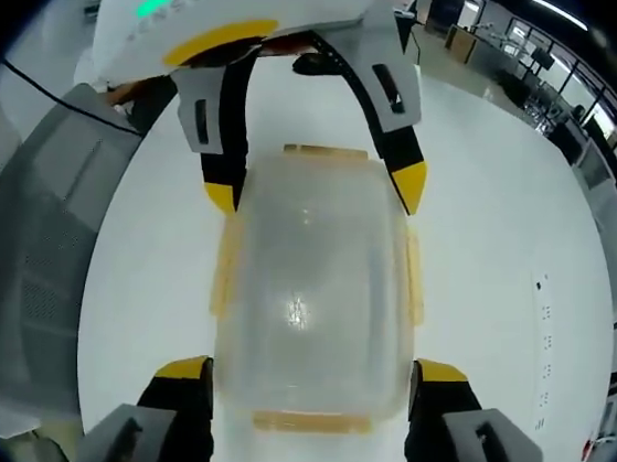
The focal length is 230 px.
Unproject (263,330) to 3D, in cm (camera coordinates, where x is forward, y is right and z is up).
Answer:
(15.1, -3.2, -6.9)

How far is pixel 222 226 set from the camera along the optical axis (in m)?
0.215

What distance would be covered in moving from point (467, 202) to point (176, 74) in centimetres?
31.4

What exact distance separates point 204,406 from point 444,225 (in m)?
0.260

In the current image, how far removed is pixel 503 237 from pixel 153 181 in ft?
1.487

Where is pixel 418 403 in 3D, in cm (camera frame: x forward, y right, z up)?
(6.3, 4.3, -6.4)

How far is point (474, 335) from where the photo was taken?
0.565 ft

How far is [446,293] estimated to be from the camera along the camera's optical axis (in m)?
0.192

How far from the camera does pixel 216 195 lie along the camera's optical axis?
0.151 m

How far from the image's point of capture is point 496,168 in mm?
284

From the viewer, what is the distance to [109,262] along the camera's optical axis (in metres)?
0.191

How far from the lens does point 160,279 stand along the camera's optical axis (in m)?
0.188

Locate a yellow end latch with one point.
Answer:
[311, 421]

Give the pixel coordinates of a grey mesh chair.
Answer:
(41, 253)

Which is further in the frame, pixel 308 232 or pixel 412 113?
pixel 308 232

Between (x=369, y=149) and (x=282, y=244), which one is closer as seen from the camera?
(x=282, y=244)

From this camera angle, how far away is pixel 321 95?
32.5 centimetres

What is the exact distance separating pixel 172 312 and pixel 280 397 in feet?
0.398

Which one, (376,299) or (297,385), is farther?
(376,299)
